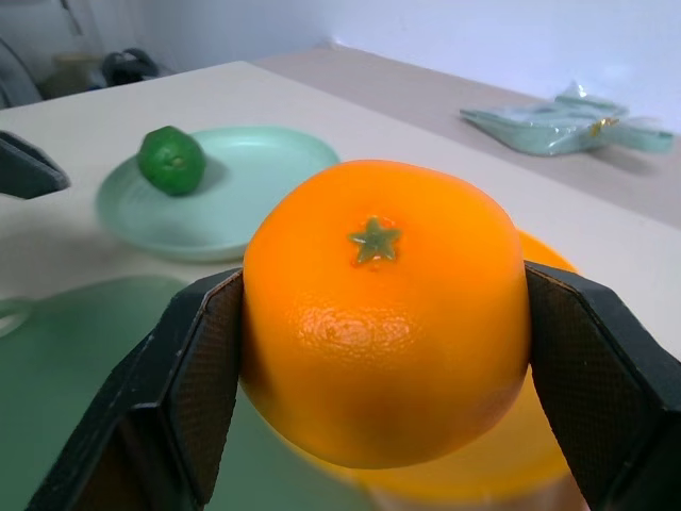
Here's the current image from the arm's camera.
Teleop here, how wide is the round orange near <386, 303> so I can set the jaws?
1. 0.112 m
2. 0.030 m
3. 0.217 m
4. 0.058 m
4
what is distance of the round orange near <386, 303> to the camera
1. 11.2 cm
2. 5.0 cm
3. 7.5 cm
3
